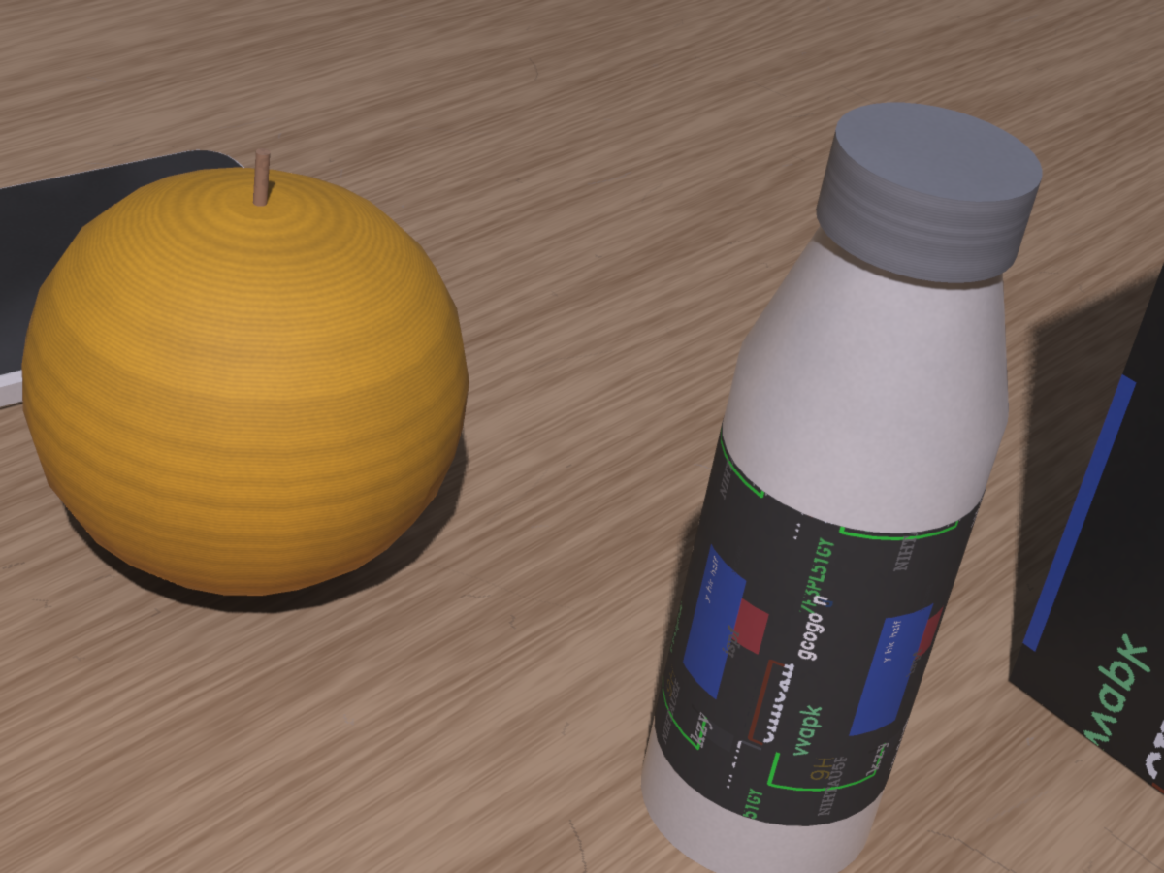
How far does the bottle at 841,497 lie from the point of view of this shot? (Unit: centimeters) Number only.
28.6
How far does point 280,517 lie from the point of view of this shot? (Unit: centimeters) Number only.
33.6
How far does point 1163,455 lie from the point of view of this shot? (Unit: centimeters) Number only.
34.4
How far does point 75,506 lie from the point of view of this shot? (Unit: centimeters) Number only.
34.8
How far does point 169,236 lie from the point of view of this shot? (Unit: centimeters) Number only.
33.7
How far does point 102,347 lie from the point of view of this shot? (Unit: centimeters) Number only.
33.1
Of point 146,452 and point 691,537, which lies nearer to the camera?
point 146,452
